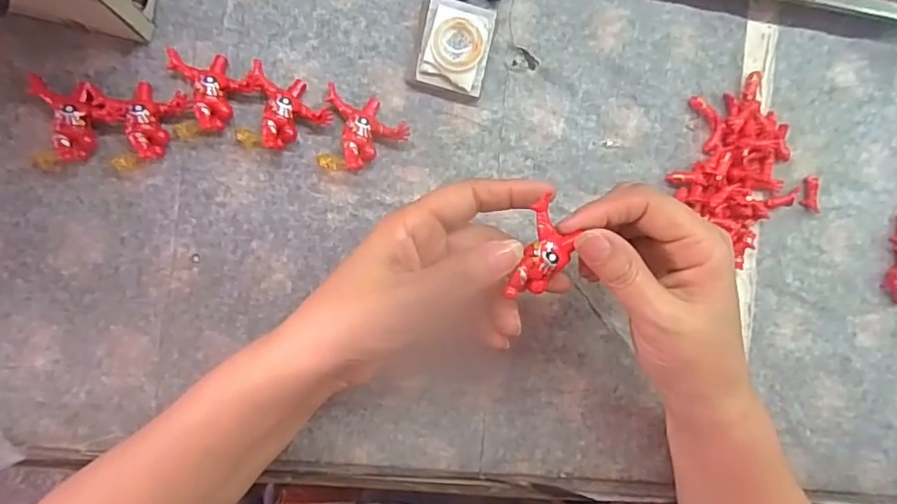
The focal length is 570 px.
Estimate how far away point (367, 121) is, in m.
0.314
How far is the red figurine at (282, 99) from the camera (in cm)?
31.3
